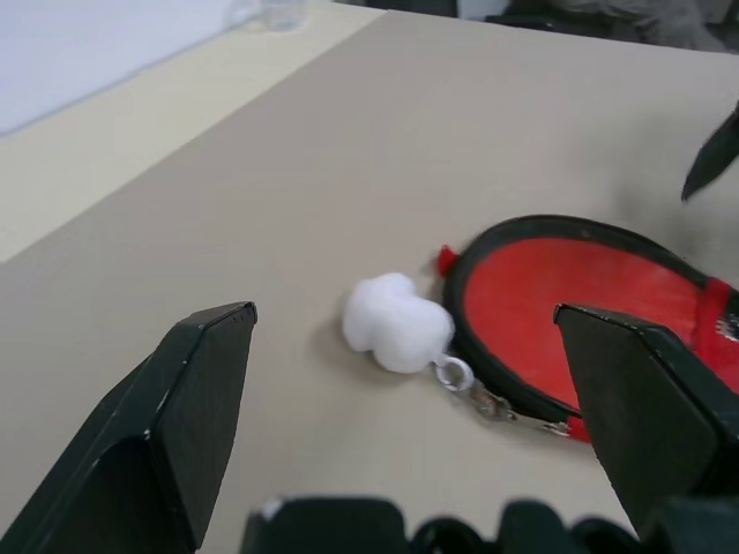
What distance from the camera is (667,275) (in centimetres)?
31.0

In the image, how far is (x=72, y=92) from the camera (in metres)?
0.542

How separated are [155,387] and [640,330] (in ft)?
0.250

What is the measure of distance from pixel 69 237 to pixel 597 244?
40.9 centimetres

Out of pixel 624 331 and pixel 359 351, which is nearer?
pixel 624 331

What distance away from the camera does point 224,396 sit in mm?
81

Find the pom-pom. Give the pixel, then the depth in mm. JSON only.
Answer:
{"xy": [395, 324], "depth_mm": 250}

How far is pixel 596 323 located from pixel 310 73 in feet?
1.919

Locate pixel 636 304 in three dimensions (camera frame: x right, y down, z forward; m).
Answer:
(0.174, 0.015, 0.294)

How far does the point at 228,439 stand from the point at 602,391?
2.73 inches

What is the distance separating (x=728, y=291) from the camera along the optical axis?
0.962ft

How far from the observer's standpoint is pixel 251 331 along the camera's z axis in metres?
0.101

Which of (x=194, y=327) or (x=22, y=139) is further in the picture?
(x=22, y=139)

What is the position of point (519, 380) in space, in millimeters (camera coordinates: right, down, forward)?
(81, 54, 245)

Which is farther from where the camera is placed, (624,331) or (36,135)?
(36,135)

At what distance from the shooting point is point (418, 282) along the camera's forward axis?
12.53 inches

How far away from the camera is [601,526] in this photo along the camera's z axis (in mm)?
54

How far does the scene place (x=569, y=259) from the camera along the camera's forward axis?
0.323 m
